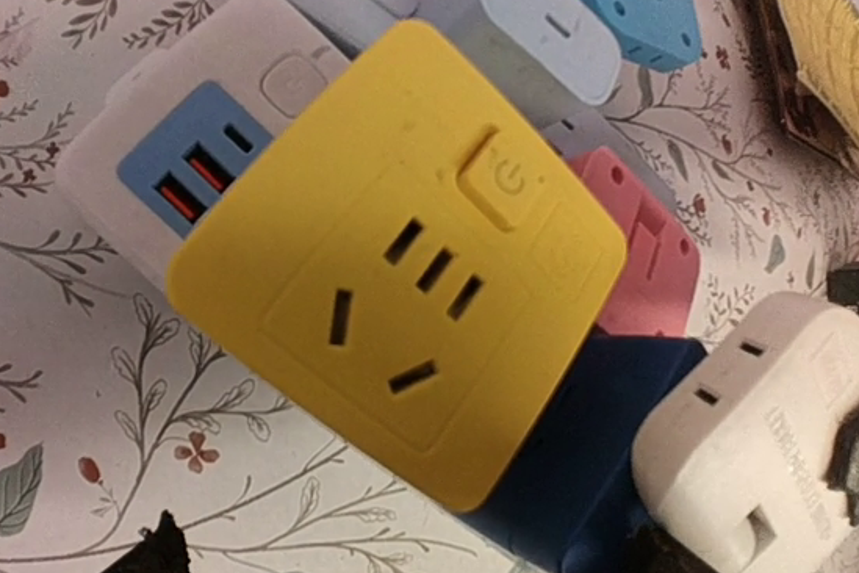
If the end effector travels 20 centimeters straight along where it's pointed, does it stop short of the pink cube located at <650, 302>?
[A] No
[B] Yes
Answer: [A] No
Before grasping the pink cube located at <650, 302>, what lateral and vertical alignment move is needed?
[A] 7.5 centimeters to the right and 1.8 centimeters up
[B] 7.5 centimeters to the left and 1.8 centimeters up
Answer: [A] 7.5 centimeters to the right and 1.8 centimeters up
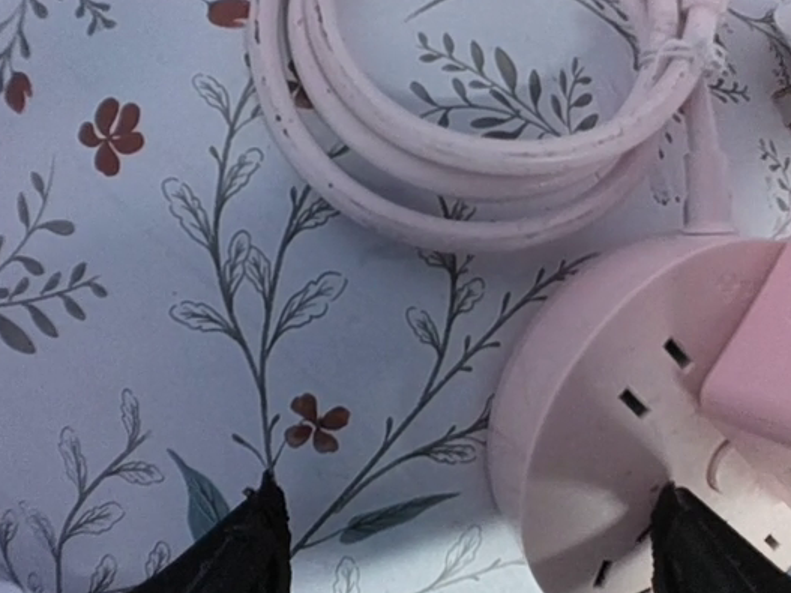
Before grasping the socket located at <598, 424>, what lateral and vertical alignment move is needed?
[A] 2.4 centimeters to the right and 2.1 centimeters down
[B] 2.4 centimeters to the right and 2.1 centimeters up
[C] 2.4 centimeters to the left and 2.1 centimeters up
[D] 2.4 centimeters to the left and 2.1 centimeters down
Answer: [B] 2.4 centimeters to the right and 2.1 centimeters up
